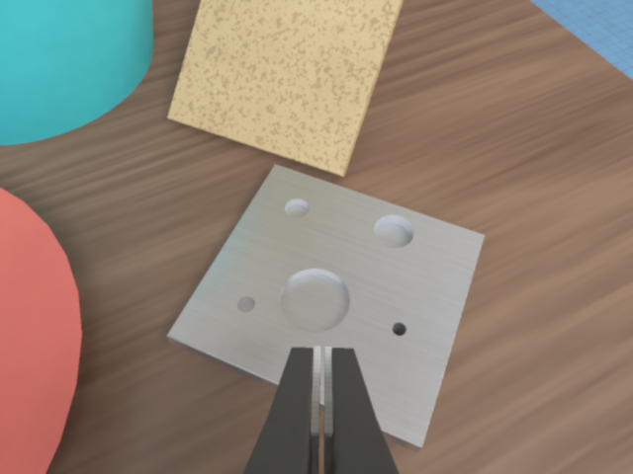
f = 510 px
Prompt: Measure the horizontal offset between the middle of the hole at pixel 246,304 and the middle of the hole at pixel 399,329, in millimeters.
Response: 55

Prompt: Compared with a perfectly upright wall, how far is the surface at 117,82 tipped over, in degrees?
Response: 13

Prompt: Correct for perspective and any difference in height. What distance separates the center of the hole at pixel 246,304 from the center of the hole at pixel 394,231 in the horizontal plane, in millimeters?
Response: 65

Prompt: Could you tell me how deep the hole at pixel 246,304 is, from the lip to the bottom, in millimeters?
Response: 4

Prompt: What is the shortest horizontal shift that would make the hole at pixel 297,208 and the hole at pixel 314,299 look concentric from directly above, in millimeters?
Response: 42

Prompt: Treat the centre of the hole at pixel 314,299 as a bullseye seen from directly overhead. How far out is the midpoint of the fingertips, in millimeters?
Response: 37

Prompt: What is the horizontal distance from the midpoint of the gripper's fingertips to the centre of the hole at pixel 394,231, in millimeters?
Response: 73

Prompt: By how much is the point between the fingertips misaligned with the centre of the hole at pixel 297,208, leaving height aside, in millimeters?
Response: 78

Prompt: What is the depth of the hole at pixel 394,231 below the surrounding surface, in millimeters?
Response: 6

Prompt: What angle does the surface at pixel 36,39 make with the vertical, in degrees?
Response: 11

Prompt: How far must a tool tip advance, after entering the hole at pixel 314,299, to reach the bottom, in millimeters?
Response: 4

